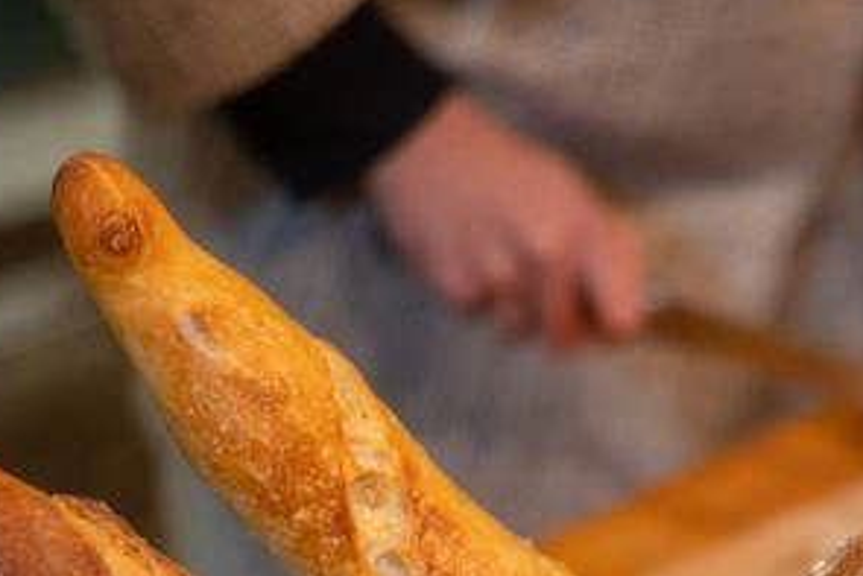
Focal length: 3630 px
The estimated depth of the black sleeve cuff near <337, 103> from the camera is 6.0 ft.
